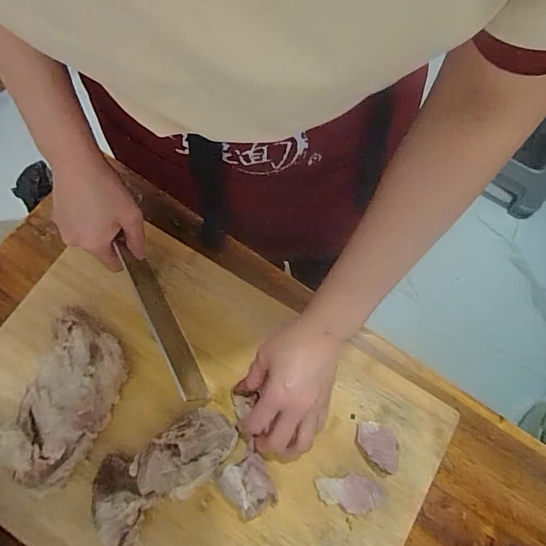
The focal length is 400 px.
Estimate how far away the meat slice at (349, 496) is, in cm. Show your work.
Opposite edges: (315, 479), (376, 507)
True span ≈ 6.9 cm
Apparent span = sqrt((376 - 315)^2 + (507 - 479)^2) = 67 px
Depth = focal length * true span / apparent span = 400 * 6.9 / 67 = 41.2 cm
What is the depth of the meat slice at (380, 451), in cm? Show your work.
Opposite edges: (358, 423), (398, 469)
True span ≈ 6.5 cm
Apparent span = sqrt((398 - 358)^2 + (469 - 423)^2) = 61 px
Depth = focal length * true span / apparent span = 400 * 6.5 / 61 = 42.6 cm
